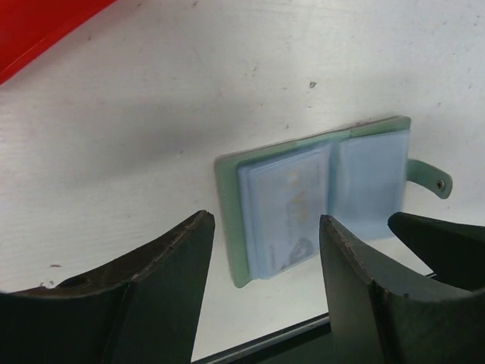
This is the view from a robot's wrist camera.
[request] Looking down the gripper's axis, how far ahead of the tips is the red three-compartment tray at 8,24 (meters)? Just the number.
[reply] 0.023
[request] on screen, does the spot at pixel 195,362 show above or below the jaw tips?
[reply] below
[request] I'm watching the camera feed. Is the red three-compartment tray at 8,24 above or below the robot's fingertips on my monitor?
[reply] above
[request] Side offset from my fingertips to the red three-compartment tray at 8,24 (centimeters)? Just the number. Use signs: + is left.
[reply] +8.1
